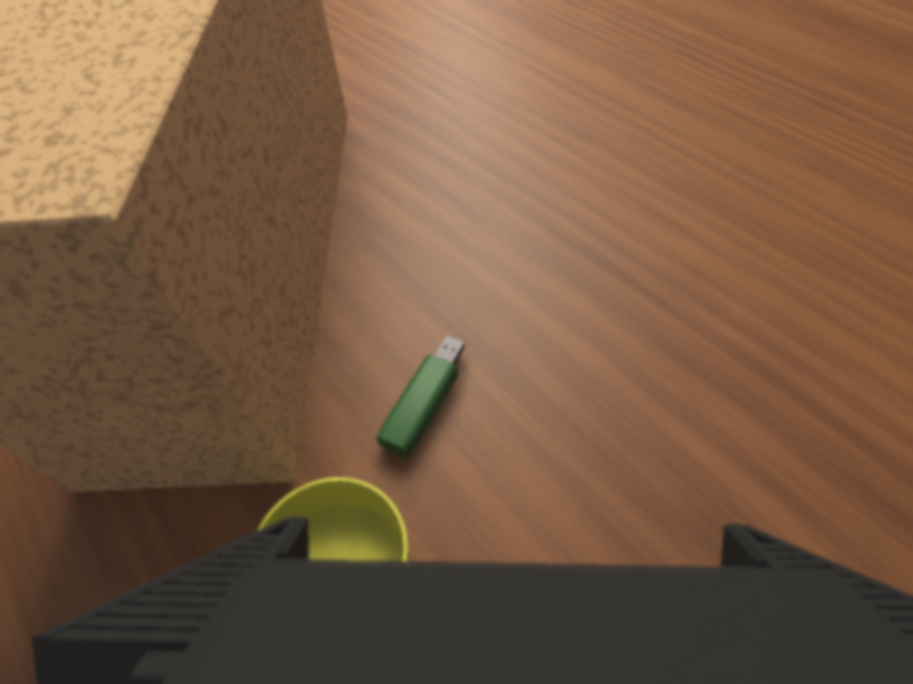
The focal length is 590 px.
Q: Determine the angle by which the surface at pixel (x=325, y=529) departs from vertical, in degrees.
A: 90 degrees
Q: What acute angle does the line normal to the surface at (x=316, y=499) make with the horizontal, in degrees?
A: 7 degrees
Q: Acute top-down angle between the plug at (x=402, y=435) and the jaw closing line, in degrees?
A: 64 degrees
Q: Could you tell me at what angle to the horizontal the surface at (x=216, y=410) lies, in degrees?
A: 90 degrees
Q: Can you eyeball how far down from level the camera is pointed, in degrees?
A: 54 degrees
